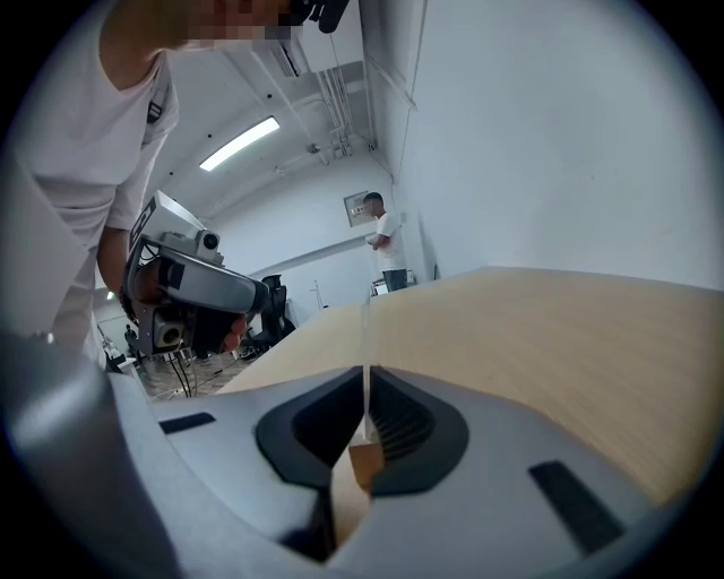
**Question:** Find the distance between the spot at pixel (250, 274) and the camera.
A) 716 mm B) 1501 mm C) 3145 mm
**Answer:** C) 3145 mm

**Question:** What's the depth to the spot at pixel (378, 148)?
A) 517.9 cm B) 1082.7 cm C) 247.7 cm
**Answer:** C) 247.7 cm

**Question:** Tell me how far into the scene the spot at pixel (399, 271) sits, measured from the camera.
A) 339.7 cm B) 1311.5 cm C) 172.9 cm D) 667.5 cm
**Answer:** C) 172.9 cm

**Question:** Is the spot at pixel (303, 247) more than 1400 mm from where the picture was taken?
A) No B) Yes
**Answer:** B) Yes

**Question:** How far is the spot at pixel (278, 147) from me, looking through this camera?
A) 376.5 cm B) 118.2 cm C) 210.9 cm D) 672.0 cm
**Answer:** C) 210.9 cm

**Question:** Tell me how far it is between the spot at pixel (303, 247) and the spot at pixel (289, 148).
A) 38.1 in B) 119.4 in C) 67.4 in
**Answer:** C) 67.4 in

